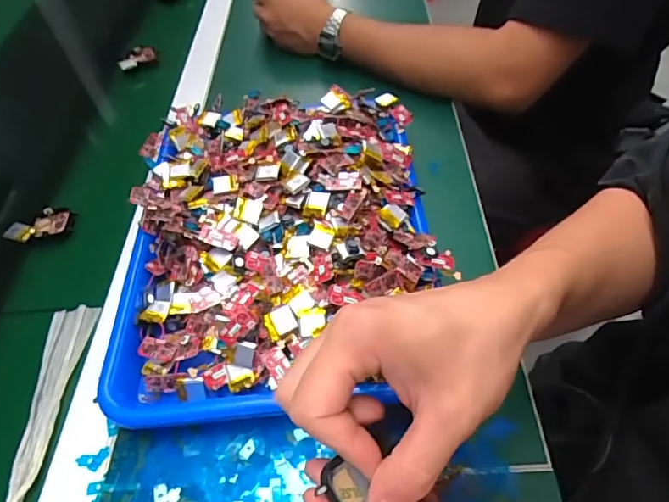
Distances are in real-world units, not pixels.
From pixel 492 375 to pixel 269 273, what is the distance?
0.691 ft

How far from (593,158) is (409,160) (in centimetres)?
40.5

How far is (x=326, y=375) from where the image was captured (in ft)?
0.658

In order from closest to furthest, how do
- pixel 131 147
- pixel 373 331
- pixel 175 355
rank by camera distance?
pixel 373 331 < pixel 175 355 < pixel 131 147

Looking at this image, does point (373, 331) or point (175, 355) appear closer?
point (373, 331)

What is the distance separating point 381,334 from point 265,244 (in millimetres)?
211

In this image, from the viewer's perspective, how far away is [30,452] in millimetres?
344

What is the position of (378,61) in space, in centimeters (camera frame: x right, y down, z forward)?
(5.4, -22.8, 57.6)

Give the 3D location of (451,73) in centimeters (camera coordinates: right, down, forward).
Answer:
(13.3, -20.1, 53.9)

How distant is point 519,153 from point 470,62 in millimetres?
274

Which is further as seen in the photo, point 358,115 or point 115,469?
point 358,115

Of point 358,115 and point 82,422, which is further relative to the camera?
point 358,115

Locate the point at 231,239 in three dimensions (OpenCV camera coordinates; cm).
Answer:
(-8.3, -0.9, 38.9)

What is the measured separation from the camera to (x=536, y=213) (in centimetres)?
72.3

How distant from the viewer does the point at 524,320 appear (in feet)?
0.723

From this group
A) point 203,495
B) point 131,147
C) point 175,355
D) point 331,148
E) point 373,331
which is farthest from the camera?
point 131,147

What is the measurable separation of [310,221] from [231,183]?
0.078 meters

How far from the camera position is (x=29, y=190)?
121.1 cm

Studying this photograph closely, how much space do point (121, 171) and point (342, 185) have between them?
3.791 ft

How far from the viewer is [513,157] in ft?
2.434

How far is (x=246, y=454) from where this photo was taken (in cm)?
33.0

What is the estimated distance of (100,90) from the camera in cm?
119.9

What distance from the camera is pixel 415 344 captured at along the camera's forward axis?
0.658ft
